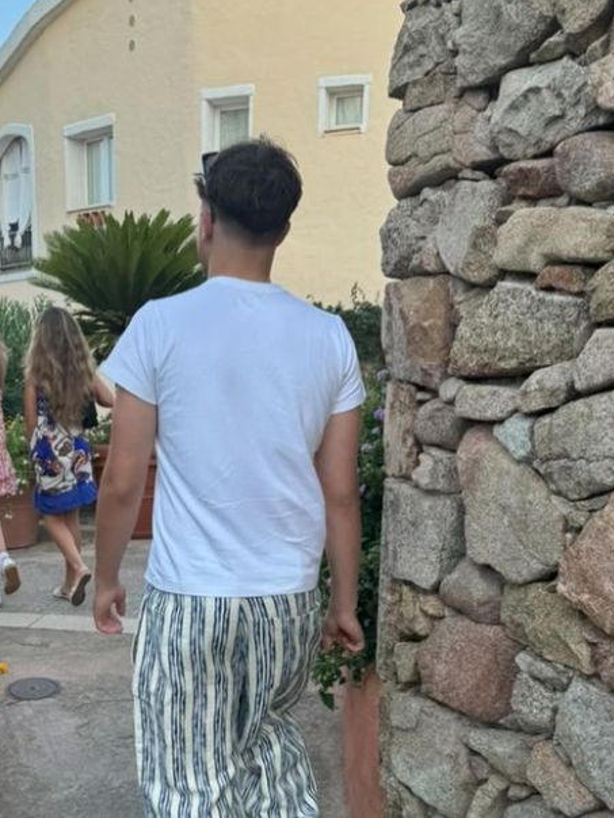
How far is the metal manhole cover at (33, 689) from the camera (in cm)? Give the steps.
Edges: (6, 690), (60, 687)
Real size ~ 24.3 cm
Apparent size = sqrt((60 - 6)**2 + (690 - 687)**2) = 54 px
Focal length ~ 870 px
Distance from the camera = focal length * real size / apparent size = 870 * 24.3 / 54 = 391.5 cm
